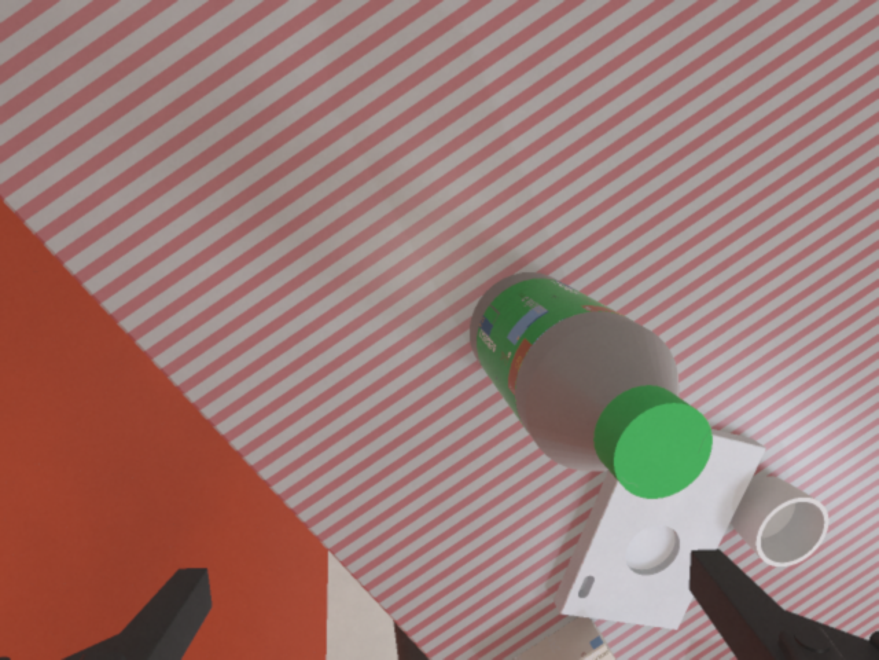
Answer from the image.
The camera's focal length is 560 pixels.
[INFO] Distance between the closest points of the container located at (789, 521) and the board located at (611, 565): 0.5 cm
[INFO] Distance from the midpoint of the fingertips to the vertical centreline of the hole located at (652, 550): 19.3 cm
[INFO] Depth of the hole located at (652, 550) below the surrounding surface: 0.5 cm
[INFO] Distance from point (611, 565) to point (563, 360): 18.7 cm
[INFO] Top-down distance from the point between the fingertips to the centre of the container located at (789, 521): 24.7 cm
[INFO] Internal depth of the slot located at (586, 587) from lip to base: 0.6 cm
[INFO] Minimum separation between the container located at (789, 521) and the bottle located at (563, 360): 14.1 cm
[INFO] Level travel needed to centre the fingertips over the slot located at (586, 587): 18.1 cm
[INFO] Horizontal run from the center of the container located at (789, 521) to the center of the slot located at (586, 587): 11.6 cm
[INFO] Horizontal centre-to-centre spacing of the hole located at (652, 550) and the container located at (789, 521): 7.5 cm
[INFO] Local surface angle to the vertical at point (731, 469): 90 degrees
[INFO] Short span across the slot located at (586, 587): 0.7 cm
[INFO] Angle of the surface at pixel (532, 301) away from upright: 0 degrees
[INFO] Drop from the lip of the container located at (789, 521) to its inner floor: 1.9 cm
